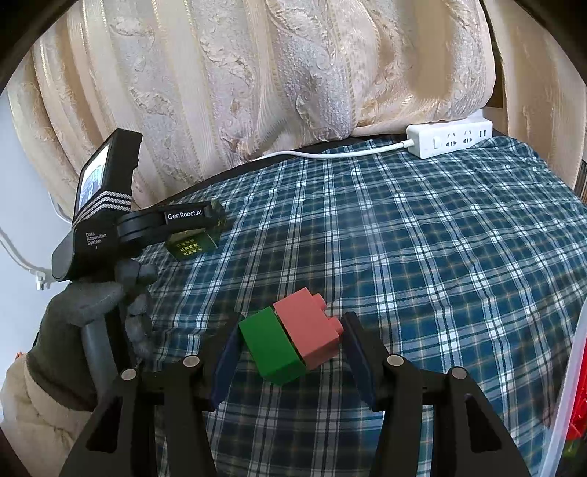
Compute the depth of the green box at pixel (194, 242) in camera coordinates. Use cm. Roughly 24.4 centimetres from the viewpoint.
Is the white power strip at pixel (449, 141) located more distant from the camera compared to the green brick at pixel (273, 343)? yes
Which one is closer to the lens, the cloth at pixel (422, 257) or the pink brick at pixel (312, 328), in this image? The pink brick, it seems.
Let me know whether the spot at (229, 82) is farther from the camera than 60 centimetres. no
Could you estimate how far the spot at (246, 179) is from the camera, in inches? 14.8 inches.
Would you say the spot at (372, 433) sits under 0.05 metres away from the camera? no
